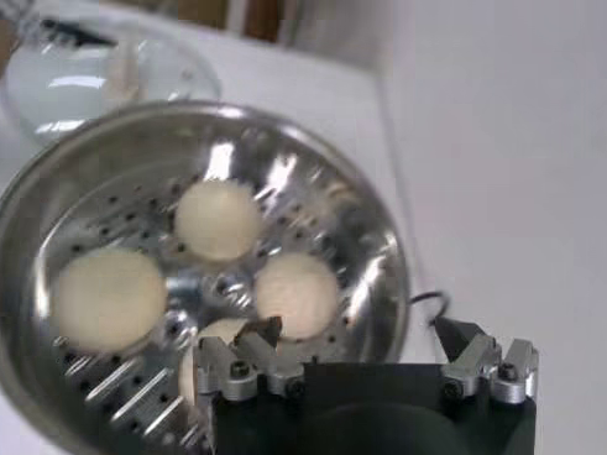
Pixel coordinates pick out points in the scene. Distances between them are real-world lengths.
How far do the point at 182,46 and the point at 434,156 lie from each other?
18.65 inches

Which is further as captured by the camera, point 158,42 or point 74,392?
point 158,42

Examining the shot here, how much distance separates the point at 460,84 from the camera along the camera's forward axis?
56.2 centimetres

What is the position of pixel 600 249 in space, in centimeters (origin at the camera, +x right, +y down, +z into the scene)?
(26.3, 1.9, 33.4)

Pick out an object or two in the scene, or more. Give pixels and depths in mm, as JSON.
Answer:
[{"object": "baozi", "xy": [219, 220], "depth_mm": 349}, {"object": "steamer", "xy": [22, 228], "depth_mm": 303}]

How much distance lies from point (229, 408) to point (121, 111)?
11.01 inches

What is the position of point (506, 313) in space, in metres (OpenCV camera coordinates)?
(0.228, 0.097, 0.435)

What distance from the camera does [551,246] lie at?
384mm

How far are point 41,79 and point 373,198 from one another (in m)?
0.529

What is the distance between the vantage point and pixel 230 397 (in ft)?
0.464

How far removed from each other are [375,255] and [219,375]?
24.1cm

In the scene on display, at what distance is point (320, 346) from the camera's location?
1.174 ft

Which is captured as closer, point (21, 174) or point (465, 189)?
point (21, 174)

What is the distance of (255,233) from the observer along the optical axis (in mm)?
367

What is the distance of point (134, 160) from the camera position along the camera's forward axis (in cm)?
38.9

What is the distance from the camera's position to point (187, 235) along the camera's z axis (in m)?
0.358

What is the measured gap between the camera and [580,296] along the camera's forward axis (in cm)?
34.8

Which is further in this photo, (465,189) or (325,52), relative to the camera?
(325,52)
